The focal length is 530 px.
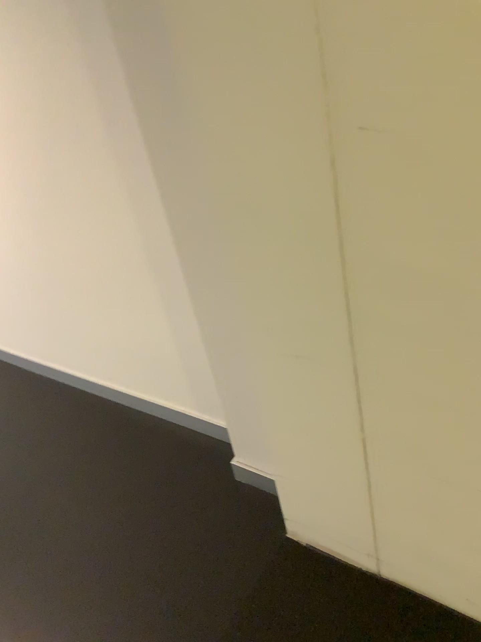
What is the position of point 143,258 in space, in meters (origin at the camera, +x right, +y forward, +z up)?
(-0.31, 1.68, 0.19)

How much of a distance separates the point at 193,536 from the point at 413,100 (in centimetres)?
139

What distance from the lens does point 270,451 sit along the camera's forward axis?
4.61 ft

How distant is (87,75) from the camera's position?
1.39 m

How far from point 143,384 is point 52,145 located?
93cm

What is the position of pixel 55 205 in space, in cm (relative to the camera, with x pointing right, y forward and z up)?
(-63, 181, 38)

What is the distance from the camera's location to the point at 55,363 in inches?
97.6

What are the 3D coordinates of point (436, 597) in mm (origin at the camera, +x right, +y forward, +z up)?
(481, 1321, -685)

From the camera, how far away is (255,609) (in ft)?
4.64

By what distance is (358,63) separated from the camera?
0.75 meters

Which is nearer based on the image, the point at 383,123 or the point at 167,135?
the point at 383,123

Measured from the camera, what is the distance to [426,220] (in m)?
0.81

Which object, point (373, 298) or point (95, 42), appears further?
point (95, 42)

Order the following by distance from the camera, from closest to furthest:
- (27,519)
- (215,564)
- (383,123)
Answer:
(383,123)
(215,564)
(27,519)

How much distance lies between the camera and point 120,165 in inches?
59.4

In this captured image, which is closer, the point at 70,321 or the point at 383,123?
the point at 383,123

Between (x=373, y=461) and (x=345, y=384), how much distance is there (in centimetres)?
21

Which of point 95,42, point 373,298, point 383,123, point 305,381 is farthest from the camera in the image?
point 95,42

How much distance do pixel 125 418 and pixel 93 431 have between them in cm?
14

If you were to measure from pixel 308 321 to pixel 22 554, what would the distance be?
1.31 m

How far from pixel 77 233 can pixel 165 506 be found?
96 centimetres

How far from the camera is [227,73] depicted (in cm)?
87

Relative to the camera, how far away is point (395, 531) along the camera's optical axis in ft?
4.19
